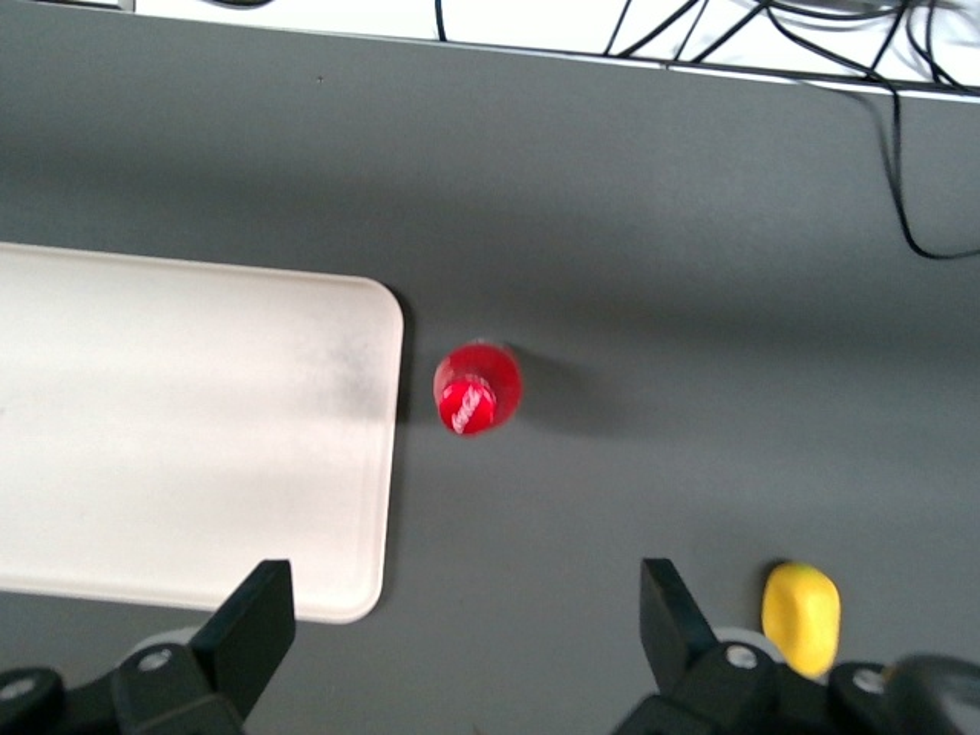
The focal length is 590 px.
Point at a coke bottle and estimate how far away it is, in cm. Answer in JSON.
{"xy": [480, 392], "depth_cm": 27.3}
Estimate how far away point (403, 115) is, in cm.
44.0
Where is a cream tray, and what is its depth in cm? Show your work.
Location: (153, 415)
Edge pixels: (172, 604), (206, 263)
Size in the image = √((206 - 172)² + (604 - 263)²) = 343 px
Actual size ≈ 27.2 cm
Depth = focal length · actual size / size in the image = 590 · 27.2 / 343 = 46.8 cm
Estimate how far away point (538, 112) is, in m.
0.441
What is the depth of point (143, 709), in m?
0.082
